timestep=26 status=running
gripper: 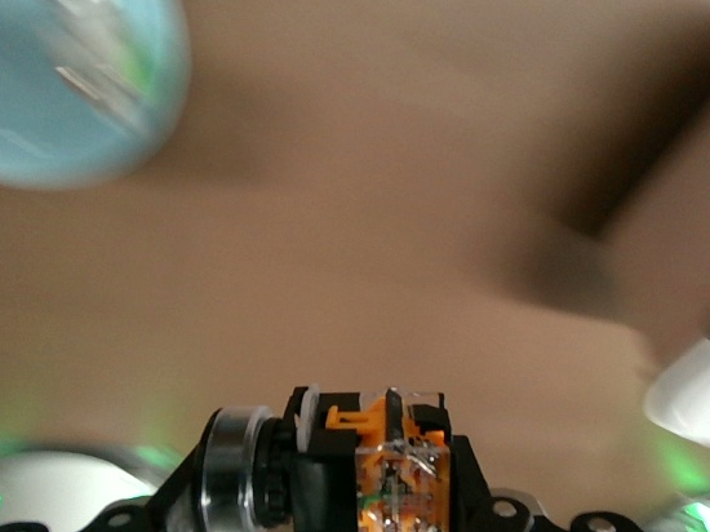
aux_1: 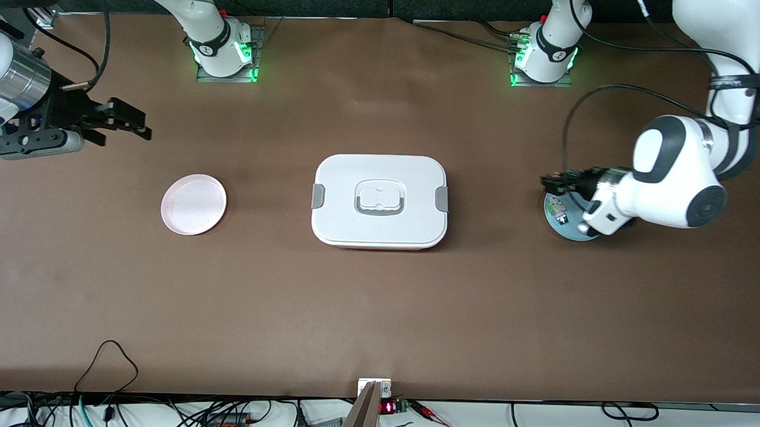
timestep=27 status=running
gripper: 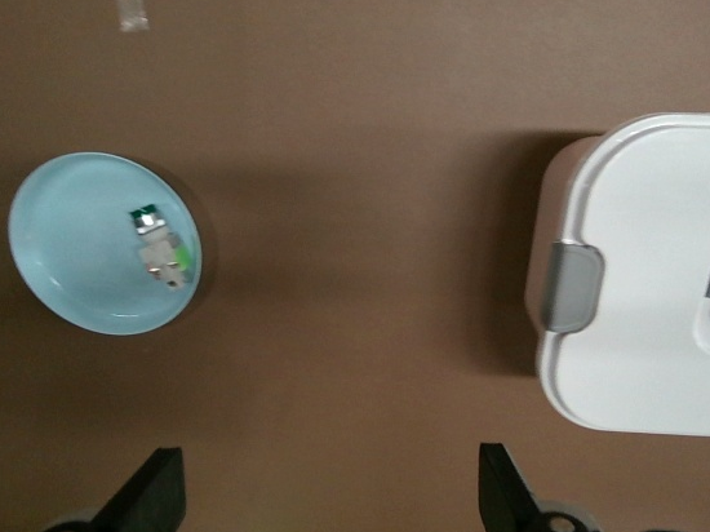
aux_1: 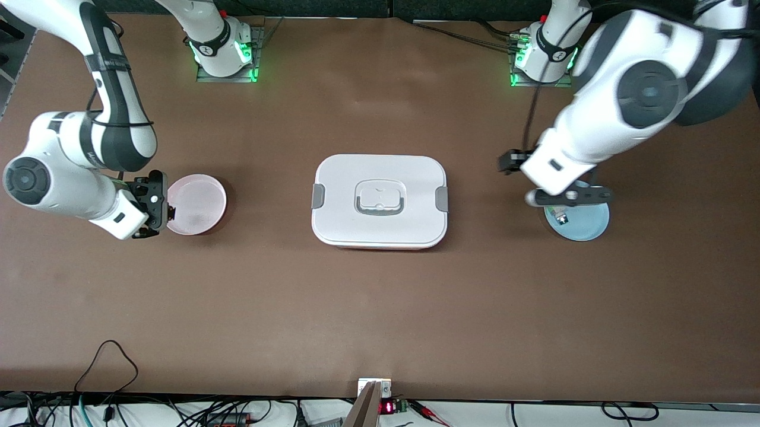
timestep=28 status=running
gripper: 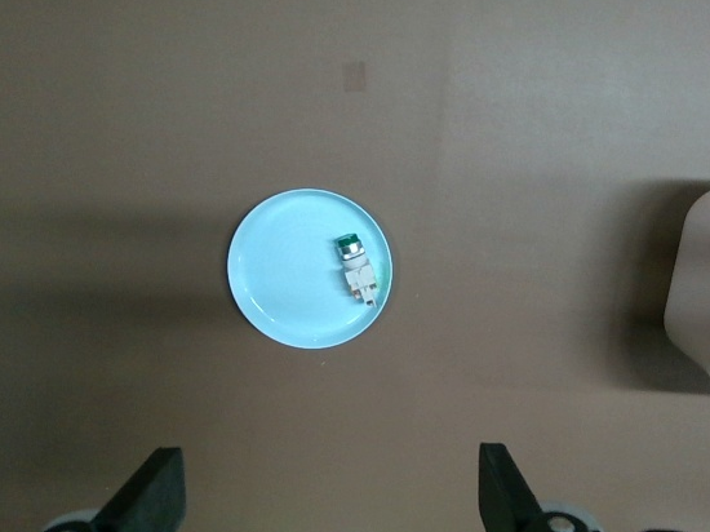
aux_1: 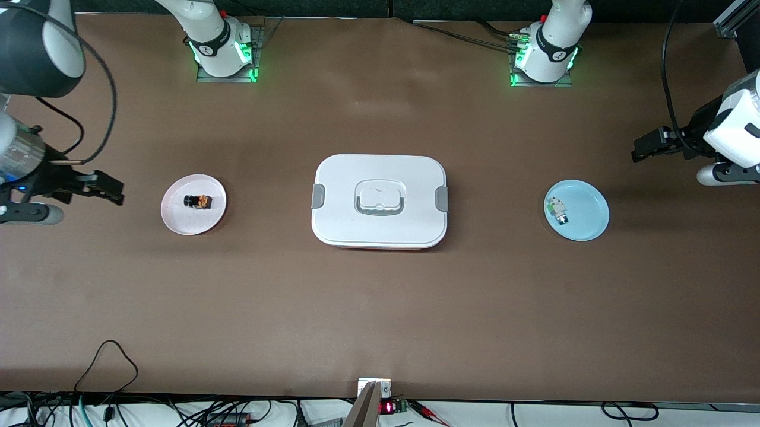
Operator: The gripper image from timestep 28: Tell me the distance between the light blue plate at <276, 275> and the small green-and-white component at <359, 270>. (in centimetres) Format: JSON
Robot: {"answer_cm": 10.1}
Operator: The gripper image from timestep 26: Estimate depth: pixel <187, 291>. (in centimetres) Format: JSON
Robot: {"answer_cm": 38.8}
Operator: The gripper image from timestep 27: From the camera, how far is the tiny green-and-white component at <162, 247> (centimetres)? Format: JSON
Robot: {"answer_cm": 47.0}
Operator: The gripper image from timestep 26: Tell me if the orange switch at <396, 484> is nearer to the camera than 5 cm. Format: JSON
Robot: {"answer": false}
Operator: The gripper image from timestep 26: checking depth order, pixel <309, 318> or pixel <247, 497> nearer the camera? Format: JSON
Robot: {"answer": "pixel <247, 497>"}
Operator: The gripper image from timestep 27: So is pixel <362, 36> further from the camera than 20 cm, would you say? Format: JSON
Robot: {"answer": true}
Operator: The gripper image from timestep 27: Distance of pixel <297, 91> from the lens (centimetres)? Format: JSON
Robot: {"answer_cm": 45.5}
